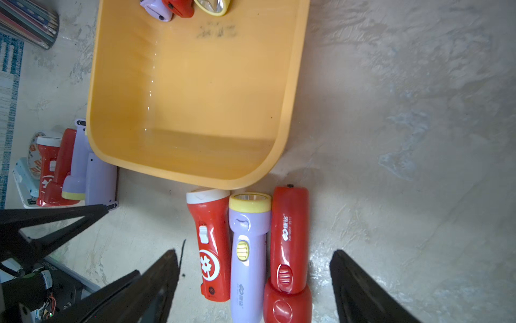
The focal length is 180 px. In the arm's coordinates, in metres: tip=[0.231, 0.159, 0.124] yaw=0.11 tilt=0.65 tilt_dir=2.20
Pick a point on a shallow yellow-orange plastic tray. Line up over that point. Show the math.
Shallow yellow-orange plastic tray: pixel (192, 89)
Spot straight below the gripper: (286, 226)
Gap right in the picture ≈ -0.137 m
Gap up in the picture ≈ 0.157 m
Picture right, in the arm's axes = (cos(yaw), sin(yaw)) = (cos(0.11), sin(0.11)) = (0.994, 0.110)
Picture up, in the arm's axes = (-sin(yaw), cos(yaw)) = (-0.110, 0.994)
Move = gap right × picture right + gap up × picture up = -0.137 × (0.994, 0.110) + 0.157 × (-0.110, 0.994) = (-0.153, 0.141) m
Target = tip + move = (0.231, 0.159) + (-0.153, 0.141) = (0.078, 0.300) m
Distance to move = √((-0.153)² + 0.141²) = 0.208 m
Lined up to begin with (within 0.02 m)? 0.208 ≥ 0.02, so no
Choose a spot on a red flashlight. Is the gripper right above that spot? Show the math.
Red flashlight: pixel (287, 299)
Spot straight below the gripper: (286, 226)
Gap right in the picture ≈ 0.000 m
Gap up in the picture ≈ -0.062 m
Picture right, in the arm's axes = (cos(yaw), sin(yaw)) = (cos(0.11), sin(0.11)) = (0.994, 0.110)
Picture up, in the arm's axes = (-sin(yaw), cos(yaw)) = (-0.110, 0.994)
Move = gap right × picture right + gap up × picture up = 0.000 × (0.994, 0.110) + (-0.062) × (-0.110, 0.994) = (0.007, -0.062) m
Target = tip + move = (0.231, 0.159) + (0.007, -0.062) = (0.238, 0.097) m
Distance to move = √(0.007² + (-0.062)²) = 0.062 m
Lined up (within 0.02 m)? 0.062 ≥ 0.02, so no
